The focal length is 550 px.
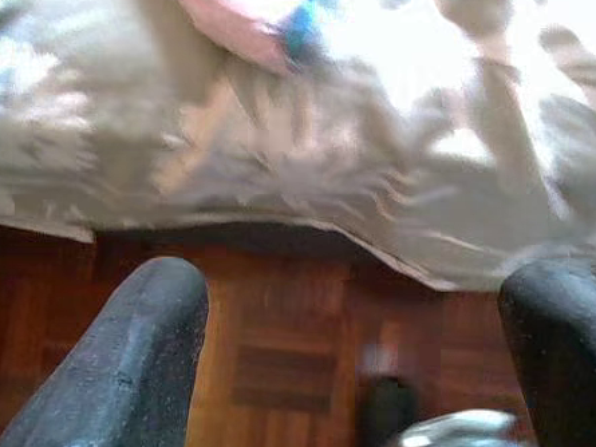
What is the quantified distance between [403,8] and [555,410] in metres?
0.239

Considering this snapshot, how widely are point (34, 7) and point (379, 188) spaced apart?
214mm

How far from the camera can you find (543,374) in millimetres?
84

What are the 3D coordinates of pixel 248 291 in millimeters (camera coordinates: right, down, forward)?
(-65, 88, 701)

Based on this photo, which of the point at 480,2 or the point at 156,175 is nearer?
the point at 480,2

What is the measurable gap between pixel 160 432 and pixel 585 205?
0.304 meters

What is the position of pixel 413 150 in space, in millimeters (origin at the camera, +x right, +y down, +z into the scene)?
(63, -40, 297)

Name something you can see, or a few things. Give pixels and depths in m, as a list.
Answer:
- dark wooden parquet floor [285,380]: 0.679 m

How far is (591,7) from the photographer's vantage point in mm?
263

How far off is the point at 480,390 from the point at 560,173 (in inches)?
17.27

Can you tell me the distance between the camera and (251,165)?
0.330 metres

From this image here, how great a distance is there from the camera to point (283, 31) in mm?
263

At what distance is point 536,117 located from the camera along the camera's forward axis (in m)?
0.276

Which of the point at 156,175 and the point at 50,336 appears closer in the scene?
the point at 156,175

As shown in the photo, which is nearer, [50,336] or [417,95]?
[417,95]

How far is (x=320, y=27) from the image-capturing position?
0.907 feet

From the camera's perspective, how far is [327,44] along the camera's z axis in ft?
0.919

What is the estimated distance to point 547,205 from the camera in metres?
0.310
